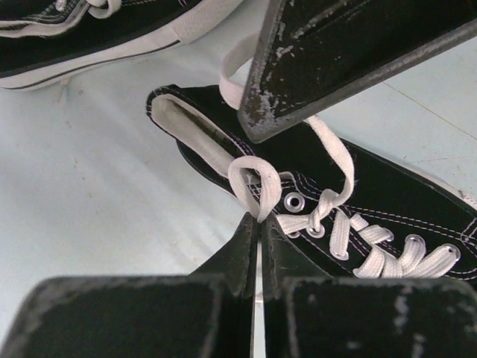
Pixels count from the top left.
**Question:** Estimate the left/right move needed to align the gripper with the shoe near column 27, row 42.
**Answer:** Maybe 17.1 cm left.

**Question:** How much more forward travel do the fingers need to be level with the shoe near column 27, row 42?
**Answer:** Roughly 14.4 cm.

